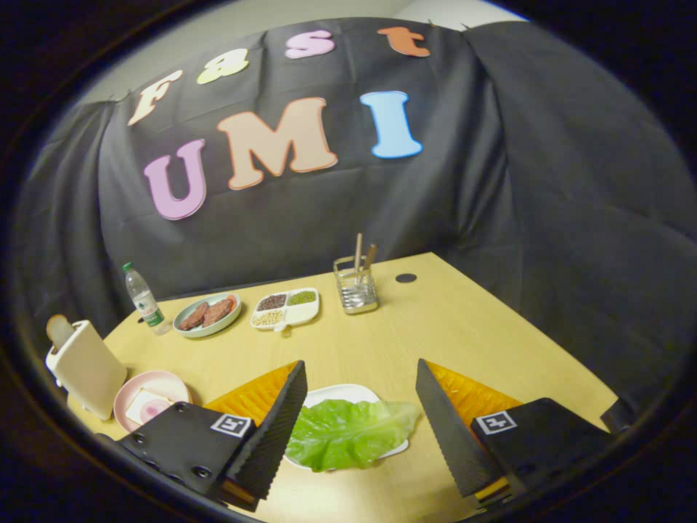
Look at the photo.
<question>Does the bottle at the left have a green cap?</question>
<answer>Yes, it does</answer>
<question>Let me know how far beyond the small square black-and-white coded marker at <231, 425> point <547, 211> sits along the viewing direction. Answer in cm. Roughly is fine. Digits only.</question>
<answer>54</answer>
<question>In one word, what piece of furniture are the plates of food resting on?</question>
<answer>Table</answer>
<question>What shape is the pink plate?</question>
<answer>Round</answer>
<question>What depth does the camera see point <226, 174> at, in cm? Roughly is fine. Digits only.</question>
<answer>71</answer>
